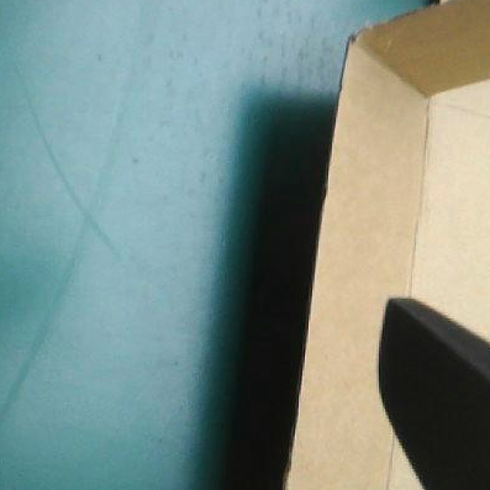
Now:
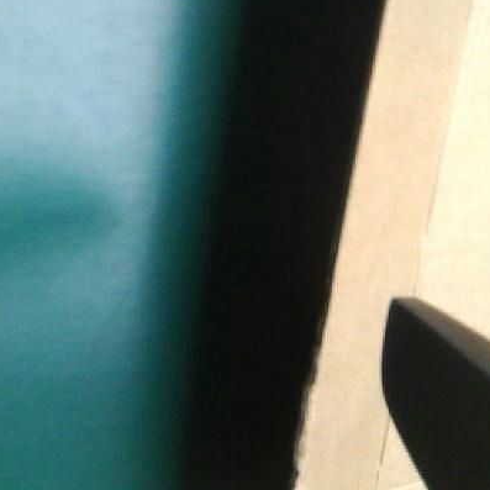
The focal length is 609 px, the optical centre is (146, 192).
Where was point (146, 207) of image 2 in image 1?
[192, 355]
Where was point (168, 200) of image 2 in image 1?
[206, 352]
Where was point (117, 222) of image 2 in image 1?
[174, 363]
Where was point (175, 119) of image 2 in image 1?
[211, 302]
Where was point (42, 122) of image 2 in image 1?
[135, 300]
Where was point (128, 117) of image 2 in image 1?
[183, 300]
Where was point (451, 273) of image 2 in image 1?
hidden
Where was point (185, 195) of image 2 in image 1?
[217, 350]
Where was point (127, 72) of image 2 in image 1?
[183, 274]
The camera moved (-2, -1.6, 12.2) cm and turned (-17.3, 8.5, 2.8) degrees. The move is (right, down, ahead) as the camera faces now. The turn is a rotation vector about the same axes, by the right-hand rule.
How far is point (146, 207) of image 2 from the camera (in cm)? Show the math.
In image 1: (192, 355)
Lens distortion: small
With the camera's turn undone = (192, 355) rotated by (17.3, -8.5, -2.8) degrees = (104, 167)
Disparity in x = 104 - 146 = -42 px
Pixels from centre = 104 - 146 = -42 px
Depth = (focal length * move right - pixels from centre * move ahead) / disparity = (609 * (-2) - (-42) * 12.2) / (-42) = (-1218 - (-512.4)) / (-42) = -705.6 / (-42) = 16.8 cm
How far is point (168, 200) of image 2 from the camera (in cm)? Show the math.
In image 1: (206, 352)
Lens distortion: small
With the camera's turn undone = (206, 352) rotated by (17.3, -8.5, -2.8) degrees = (117, 163)
Disparity in x = 117 - 168 = -51 px
Pixels from centre = 117 - 146 = -29 px
Depth = (focal length * move right - pixels from centre * move ahead) / disparity = (609 * (-2) - (-29) * 12.2) / (-51) = (-1218 - (-353.8)) / (-51) = -864.2 / (-51) = 16.9 cm
